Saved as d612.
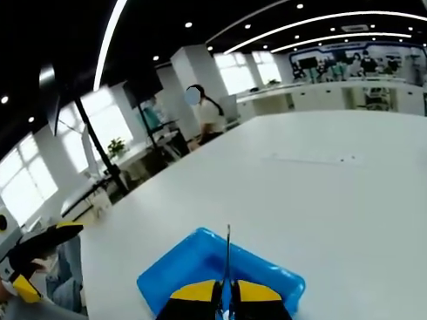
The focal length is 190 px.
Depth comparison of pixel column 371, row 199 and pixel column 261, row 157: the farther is pixel column 261, row 157.
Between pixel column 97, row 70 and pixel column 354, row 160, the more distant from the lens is pixel column 97, row 70.
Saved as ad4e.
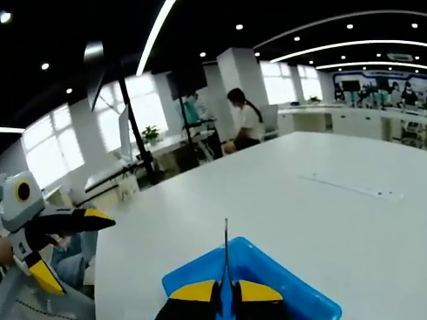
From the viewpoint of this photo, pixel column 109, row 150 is 149.0 inches away.
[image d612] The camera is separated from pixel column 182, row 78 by 158.1 inches.
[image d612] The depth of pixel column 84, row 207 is 132.0 inches.
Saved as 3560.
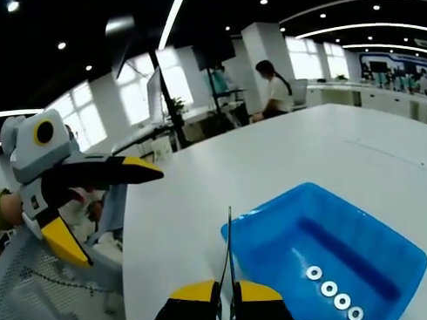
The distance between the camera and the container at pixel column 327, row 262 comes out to 5.5 inches.
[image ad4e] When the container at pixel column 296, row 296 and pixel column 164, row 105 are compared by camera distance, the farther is pixel column 164, row 105.
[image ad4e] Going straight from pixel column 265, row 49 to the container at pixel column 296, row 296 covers 206.6 inches.
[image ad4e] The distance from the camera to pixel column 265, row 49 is 163.3 inches.
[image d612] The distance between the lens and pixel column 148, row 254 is 12.1 inches.
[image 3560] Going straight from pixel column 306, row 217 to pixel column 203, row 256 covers 5.4 inches.
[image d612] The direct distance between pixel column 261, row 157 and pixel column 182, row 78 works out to 160.7 inches.
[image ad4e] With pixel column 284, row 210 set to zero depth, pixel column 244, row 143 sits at 72.5 inches.
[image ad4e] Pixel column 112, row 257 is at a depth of 12.6 inches.
